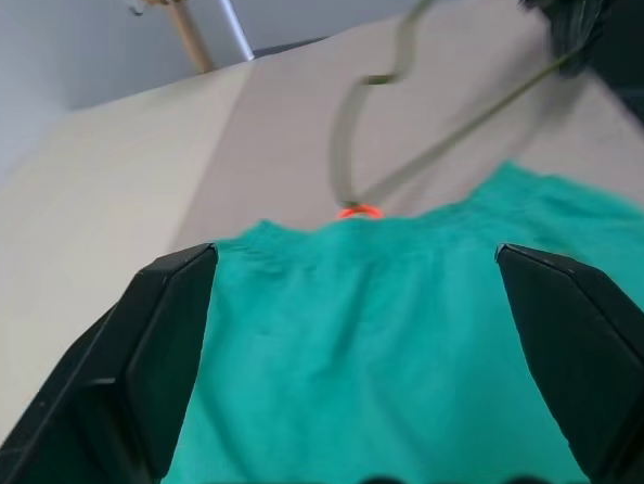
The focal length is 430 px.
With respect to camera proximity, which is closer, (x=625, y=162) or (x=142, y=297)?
(x=142, y=297)

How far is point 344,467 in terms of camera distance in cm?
19.6

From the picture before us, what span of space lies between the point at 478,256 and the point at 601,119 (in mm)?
176

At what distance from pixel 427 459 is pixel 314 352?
0.080 metres

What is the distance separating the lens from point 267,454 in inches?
8.24

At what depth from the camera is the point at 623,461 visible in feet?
0.213

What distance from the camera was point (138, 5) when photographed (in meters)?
0.568

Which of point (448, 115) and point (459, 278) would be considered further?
point (448, 115)

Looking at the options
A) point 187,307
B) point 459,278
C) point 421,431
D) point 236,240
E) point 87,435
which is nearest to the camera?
point 87,435

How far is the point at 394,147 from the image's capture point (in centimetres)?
38.0

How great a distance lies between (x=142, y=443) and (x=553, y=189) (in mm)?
274

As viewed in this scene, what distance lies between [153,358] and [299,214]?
28.8 cm

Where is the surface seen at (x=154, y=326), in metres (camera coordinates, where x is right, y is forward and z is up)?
(-0.026, 0.067, -0.013)

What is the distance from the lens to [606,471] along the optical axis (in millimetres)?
68

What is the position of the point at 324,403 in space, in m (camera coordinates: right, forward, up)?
(0.001, 0.220, -0.083)

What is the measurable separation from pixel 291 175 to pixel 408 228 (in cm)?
15.2

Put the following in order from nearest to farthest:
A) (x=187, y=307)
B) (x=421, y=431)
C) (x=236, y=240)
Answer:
(x=187, y=307), (x=421, y=431), (x=236, y=240)

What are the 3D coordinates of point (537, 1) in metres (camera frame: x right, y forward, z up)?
(0.162, 0.318, 0.181)

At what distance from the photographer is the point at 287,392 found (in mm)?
229

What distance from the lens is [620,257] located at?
0.745 feet

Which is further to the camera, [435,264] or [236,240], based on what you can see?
[236,240]

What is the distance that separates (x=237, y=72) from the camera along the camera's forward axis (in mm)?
658

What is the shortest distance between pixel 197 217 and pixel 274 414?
0.223m
